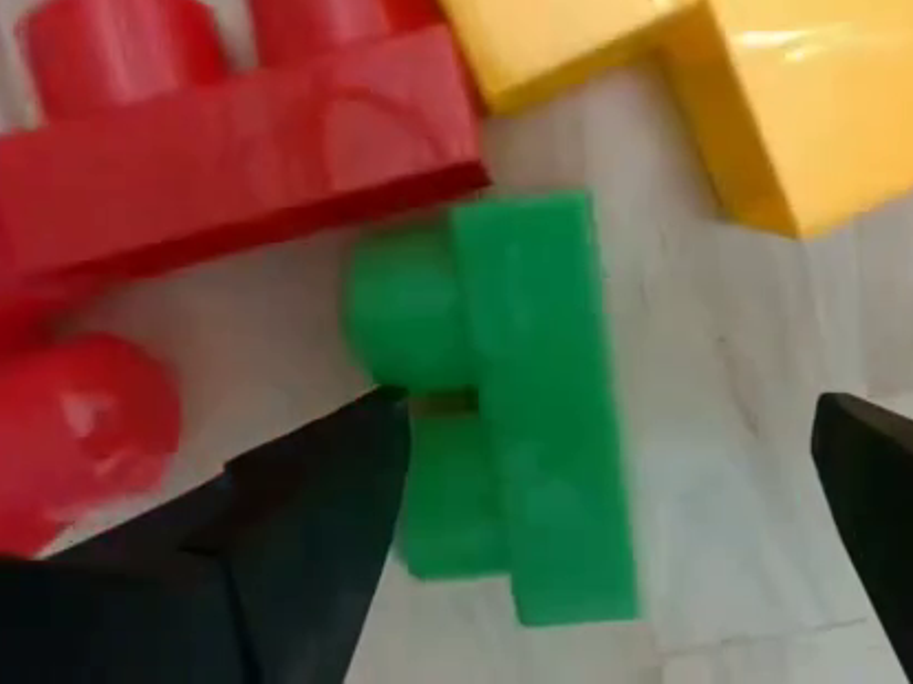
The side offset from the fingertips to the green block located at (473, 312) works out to 0.022 meters left.
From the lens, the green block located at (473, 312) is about 0.100 meters away.
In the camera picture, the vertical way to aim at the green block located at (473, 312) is up.
